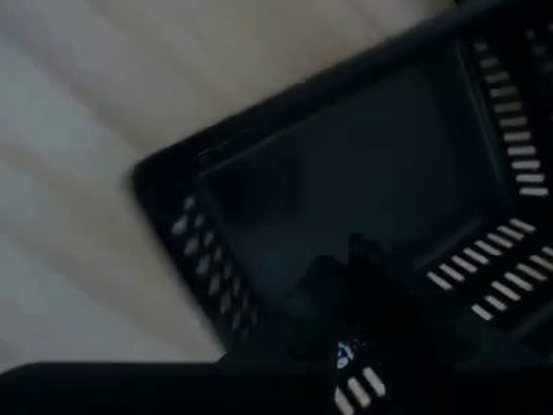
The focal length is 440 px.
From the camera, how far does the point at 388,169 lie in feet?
0.577

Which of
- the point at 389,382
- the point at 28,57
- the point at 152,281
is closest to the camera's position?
the point at 389,382

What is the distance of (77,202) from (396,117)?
0.123 metres

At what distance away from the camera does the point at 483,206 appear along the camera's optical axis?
0.188 meters

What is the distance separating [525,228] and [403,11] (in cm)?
10.5

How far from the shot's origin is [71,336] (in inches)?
6.42

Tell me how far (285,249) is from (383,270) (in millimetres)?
81

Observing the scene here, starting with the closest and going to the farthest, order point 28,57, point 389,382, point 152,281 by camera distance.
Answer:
point 389,382 < point 28,57 < point 152,281

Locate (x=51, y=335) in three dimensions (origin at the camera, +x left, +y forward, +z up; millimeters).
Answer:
(79, 161, -45)

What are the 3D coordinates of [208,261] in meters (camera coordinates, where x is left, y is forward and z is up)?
(0.023, 0.152, -0.018)

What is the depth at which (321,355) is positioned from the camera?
0.062 metres

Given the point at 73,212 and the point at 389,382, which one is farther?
the point at 73,212

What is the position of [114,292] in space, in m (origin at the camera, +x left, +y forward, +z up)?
(0.058, 0.164, -0.031)

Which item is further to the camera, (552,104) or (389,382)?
(552,104)

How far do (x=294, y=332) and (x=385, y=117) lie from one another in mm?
125

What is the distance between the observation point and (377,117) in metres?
0.170

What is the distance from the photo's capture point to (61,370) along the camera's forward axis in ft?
0.122

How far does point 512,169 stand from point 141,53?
0.156 meters

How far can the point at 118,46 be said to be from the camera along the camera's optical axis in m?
0.150

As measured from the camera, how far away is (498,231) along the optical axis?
183 mm

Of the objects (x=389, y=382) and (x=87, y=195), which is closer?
(x=389, y=382)

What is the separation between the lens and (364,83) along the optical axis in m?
0.166

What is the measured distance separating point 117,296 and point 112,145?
0.179 ft
